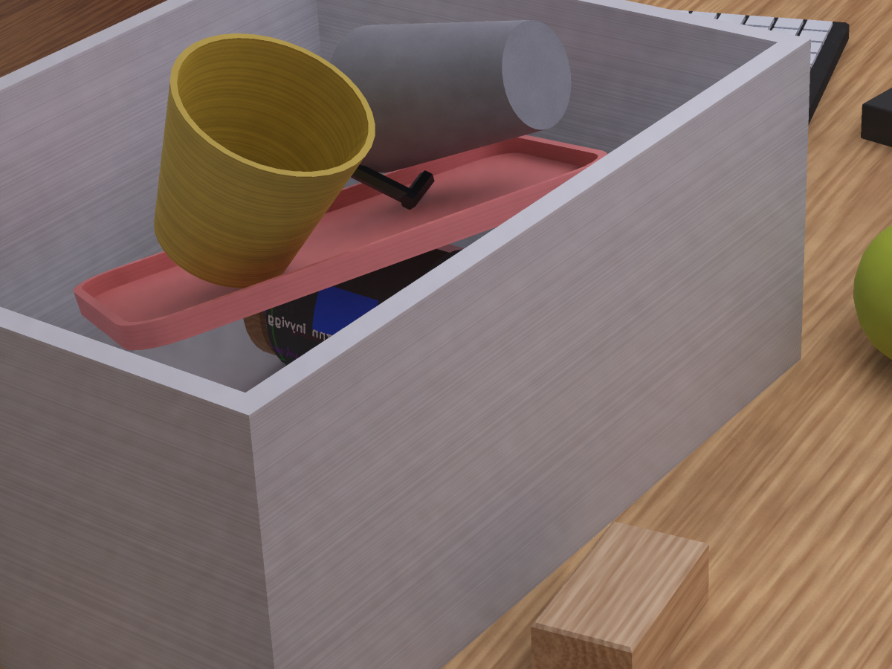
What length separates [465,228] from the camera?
39.61 inches

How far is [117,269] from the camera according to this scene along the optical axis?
3.618 ft

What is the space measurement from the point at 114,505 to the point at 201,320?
12.5 cm

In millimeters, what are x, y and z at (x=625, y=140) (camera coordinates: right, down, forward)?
(89, -96, 1157)

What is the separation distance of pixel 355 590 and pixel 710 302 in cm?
26.2

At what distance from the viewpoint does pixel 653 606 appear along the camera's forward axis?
93.1 cm

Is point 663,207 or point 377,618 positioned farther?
point 663,207

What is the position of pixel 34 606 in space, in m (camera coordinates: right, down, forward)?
(-0.164, 0.109, 0.934)

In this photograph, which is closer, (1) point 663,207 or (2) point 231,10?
(1) point 663,207

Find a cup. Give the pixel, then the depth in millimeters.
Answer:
(454, 85), 1031 millimeters

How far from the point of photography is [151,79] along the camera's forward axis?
115.3cm

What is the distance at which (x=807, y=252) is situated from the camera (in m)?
1.264

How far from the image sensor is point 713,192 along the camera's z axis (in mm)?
1042

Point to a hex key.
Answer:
[394,187]

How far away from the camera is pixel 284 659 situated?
0.859 m

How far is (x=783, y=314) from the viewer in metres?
1.132

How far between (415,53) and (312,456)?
0.268 meters

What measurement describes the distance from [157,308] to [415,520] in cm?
19.0

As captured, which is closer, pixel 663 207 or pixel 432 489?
pixel 432 489
